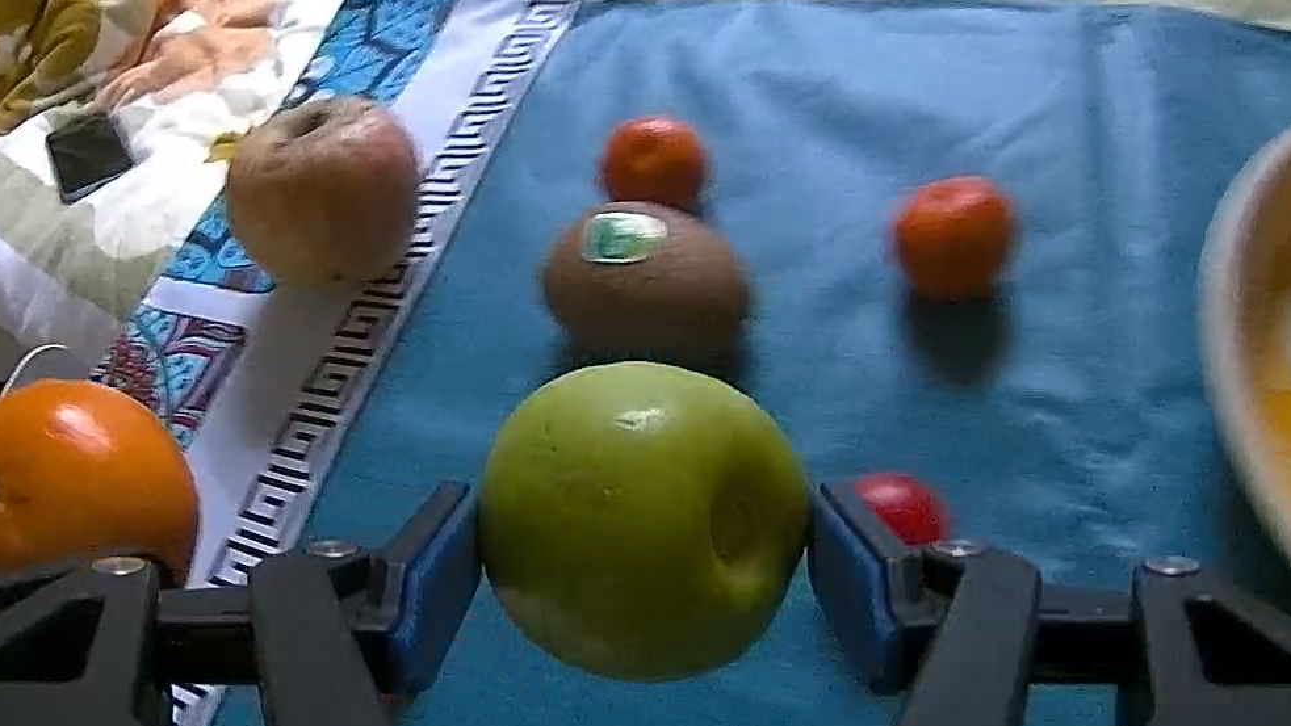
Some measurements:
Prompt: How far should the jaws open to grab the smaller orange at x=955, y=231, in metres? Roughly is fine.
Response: 0.04 metres

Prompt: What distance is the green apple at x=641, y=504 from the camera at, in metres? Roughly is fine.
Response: 0.12 metres

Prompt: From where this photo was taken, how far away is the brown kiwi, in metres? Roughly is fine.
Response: 0.28 metres

